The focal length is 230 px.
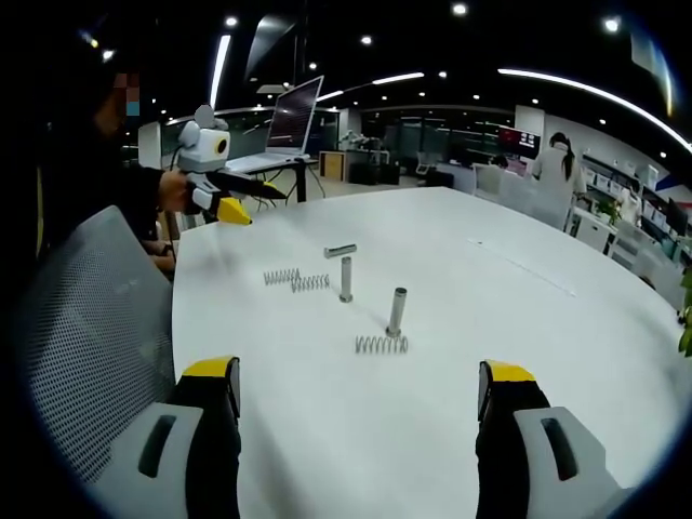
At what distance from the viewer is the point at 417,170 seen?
4852 millimetres

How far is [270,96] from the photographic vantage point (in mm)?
4402

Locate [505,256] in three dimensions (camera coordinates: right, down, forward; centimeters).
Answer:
(32.8, -1.6, 42.3)

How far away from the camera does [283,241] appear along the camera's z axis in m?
0.440

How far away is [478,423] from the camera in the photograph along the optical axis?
5.50 inches

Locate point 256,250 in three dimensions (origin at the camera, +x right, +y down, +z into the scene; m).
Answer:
(-0.185, -0.026, 0.404)

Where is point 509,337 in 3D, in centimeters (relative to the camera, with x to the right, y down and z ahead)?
(19.1, 9.1, 22.5)

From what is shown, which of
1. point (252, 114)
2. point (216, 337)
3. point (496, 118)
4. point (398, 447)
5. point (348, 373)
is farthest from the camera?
point (252, 114)

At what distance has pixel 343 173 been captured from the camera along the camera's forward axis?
4.756 m

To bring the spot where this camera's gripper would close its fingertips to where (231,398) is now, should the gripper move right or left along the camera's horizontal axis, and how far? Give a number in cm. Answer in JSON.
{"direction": "left", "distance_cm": 4.9}

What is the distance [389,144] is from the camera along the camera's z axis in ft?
16.698

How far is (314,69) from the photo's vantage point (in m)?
3.654

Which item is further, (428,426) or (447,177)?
(447,177)

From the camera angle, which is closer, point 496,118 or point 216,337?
point 216,337

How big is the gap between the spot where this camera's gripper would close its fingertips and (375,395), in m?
0.072

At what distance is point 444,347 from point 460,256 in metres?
0.241

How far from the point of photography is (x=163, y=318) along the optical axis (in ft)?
0.745

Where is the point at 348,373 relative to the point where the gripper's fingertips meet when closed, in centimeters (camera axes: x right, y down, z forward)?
(-1.0, 3.9, 6.9)

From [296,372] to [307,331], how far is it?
55mm

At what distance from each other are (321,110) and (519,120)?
485.4cm

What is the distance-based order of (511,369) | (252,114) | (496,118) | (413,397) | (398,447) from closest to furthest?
(511,369) → (398,447) → (413,397) → (496,118) → (252,114)

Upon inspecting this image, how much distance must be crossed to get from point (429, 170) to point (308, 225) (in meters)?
4.768

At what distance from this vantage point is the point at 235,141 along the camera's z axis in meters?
4.376

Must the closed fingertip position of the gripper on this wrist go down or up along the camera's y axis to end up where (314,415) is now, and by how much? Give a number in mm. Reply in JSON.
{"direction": "down", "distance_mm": 61}

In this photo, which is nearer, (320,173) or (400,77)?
(400,77)

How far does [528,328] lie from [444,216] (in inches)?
18.21

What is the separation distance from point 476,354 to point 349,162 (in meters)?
5.031
